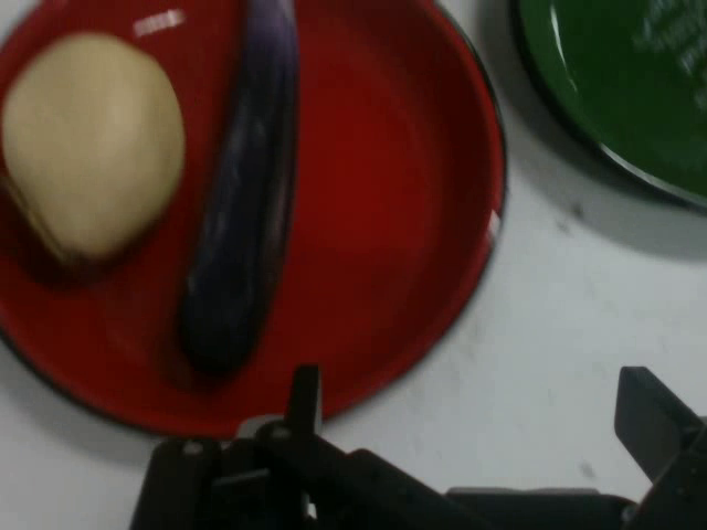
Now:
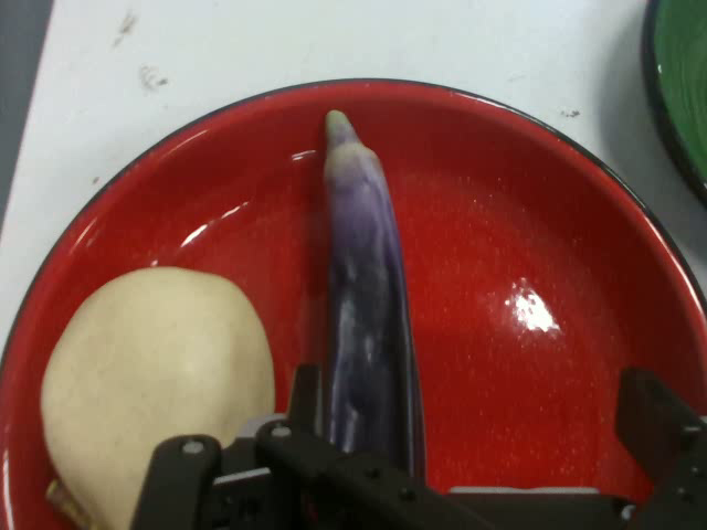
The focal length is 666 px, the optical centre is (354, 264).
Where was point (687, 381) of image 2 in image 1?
[479, 191]
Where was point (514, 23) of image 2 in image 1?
out of view
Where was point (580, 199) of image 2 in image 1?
[437, 50]
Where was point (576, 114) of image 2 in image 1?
out of view
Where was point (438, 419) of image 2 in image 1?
[301, 201]
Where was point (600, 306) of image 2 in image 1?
[438, 138]
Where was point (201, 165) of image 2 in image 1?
out of view
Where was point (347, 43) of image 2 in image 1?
out of view
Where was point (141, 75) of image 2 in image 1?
out of view
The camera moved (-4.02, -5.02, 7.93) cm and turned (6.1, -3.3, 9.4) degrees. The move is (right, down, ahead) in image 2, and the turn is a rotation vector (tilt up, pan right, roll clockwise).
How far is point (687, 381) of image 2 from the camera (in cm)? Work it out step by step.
Match in image 1: (479, 191)
Lens distortion: small
Corrected for the turn = (479, 191) rotated by (-6.1, 3.3, -9.4) degrees = (510, 239)
Disparity in x = 510 - 687 = -177 px
Pixels from centre = 510 - 354 = 156 px
Depth = (focal length × move right - pixels from centre × move ahead) / disparity = (666 × (-4.02) - 156 × 7.93) / (-177) = (-2677.32 - 1237.08) / (-177) = -3914.4 / (-177) = 22.1 cm
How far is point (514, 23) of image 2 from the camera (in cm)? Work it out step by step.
Match in image 1: out of view, so can't triangulate
Depth by eye ≈ 31.0 cm
